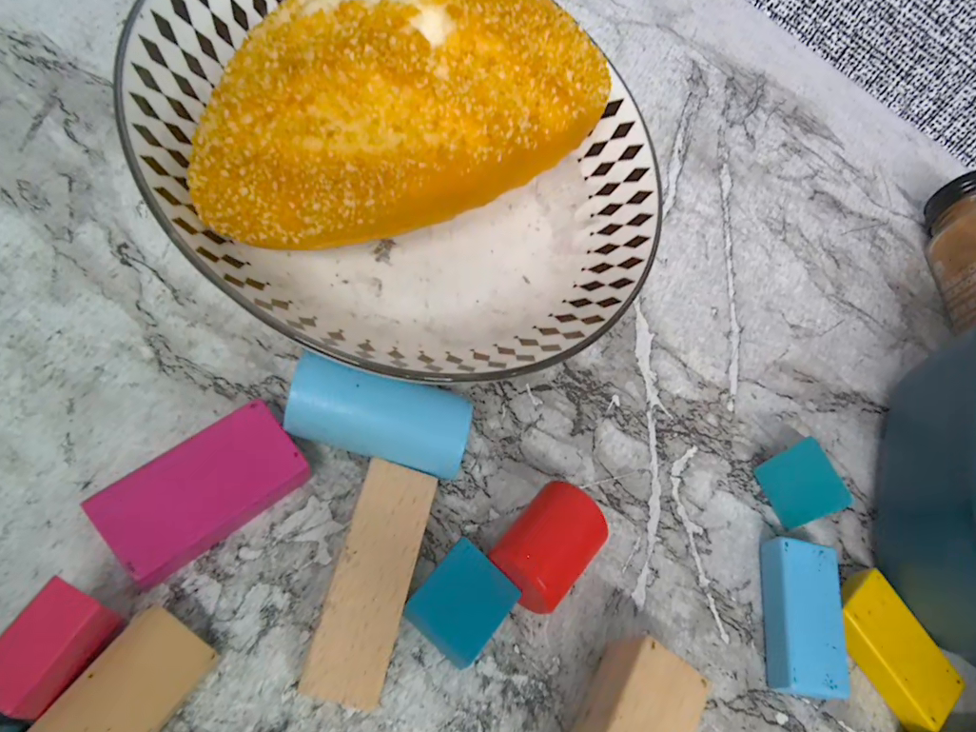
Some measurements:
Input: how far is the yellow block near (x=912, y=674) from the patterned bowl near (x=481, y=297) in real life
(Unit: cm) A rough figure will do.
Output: roughly 23 cm
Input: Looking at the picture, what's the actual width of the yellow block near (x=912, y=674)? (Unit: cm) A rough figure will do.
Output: roughly 3 cm
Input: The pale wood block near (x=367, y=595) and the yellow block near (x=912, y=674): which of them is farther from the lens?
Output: the yellow block
